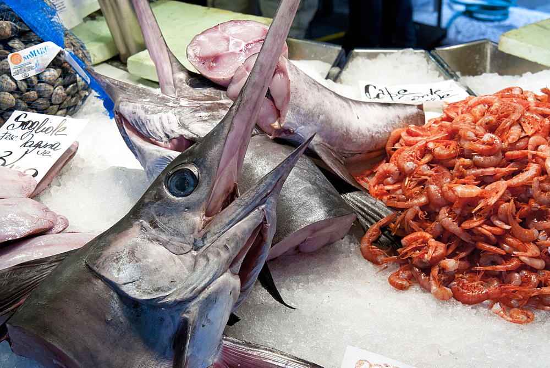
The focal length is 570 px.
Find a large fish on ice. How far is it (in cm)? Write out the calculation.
Position in the image: (311, 108)
Endpoints: (187, 49), (385, 143)
Apparent size = √((385 − 187)² + (143 − 49)²) = 219 px
Real size ≈ 32.6 cm
Distance = focal length × real size / apparent size = 570 × 32.6 / 219 = 84.8 cm
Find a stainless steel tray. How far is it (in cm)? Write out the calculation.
Position in the image: (386, 50)
Endpoints: (348, 57), (451, 76)
Apparent size = √((451 − 348)² + (76 − 57)²) = 105 px
Real size ≈ 24.0 cm
Distance = focal length × real size / apparent size = 570 × 24.0 / 105 = 130.3 cm
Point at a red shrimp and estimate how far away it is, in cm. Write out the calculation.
Position in the image: (373, 237)
Endpoints: (368, 260), (394, 212)
Apparent size = √((394 − 368)² + (260 − 212)²) = 55 px
Real size ≈ 7.8 cm
Distance = focal length × real size / apparent size = 570 × 7.8 / 55 = 80.8 cm
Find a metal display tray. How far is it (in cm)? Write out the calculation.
Position in the image: (317, 53)
Endpoints: (286, 44), (344, 61)
Apparent size = √((344 − 286)² + (61 − 44)²) = 60 px
Real size ≈ 14.0 cm
Distance = focal length × real size / apparent size = 570 × 14.0 / 60 = 133.0 cm
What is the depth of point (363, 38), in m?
1.567
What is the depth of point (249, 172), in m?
0.773
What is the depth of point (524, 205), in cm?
73.3
